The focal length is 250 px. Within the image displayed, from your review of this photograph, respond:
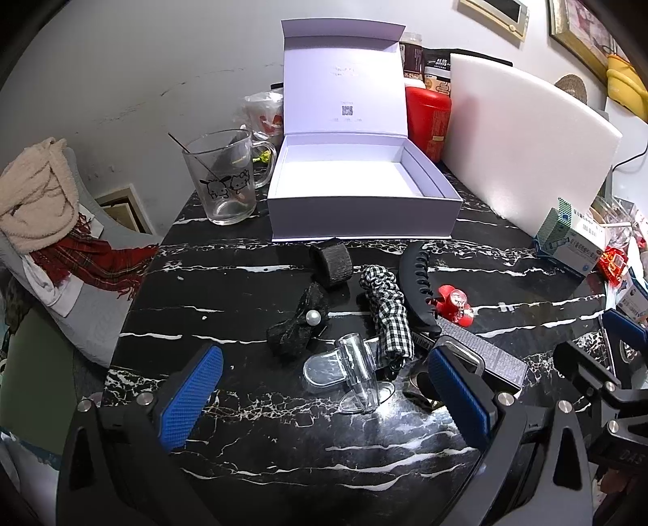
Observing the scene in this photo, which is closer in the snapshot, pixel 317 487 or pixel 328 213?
pixel 317 487

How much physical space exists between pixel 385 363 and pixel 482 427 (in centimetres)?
10.9

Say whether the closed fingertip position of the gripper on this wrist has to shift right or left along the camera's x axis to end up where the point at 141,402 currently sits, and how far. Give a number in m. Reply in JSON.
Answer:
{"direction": "left", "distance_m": 0.061}

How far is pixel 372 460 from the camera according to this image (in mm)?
138

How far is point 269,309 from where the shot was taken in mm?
226

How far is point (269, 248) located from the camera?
0.918 feet

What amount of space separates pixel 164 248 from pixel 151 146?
566mm

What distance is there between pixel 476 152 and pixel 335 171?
0.256 metres

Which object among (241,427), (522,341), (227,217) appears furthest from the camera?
(227,217)

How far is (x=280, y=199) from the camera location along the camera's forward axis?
0.245 meters

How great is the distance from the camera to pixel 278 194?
0.325 meters

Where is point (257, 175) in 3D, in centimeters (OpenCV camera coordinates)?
(-11.6, -17.5, 40.6)

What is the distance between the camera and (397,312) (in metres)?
0.180

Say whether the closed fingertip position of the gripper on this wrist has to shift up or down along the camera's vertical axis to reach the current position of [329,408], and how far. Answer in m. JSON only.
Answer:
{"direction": "down", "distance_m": 0.066}

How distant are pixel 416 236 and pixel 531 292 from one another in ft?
0.566

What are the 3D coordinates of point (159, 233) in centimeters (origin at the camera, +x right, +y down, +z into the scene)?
(-65.9, -16.2, 83.9)

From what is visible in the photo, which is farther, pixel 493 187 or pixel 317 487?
pixel 493 187

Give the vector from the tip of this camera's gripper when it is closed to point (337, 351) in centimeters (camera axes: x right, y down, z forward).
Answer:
(1.1, 2.2, 4.5)

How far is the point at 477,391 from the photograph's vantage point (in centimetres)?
6.8

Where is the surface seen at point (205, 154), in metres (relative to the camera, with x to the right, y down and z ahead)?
(-0.126, -0.128, 0.223)

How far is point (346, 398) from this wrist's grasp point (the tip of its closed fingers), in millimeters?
75

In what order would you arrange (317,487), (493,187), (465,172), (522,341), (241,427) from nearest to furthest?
(317,487) → (241,427) → (522,341) → (493,187) → (465,172)

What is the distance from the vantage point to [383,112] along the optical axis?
37.3 centimetres

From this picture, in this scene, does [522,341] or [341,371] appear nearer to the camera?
[341,371]

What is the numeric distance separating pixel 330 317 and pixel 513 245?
295mm

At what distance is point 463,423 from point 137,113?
912mm

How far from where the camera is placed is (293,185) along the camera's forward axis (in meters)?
0.368
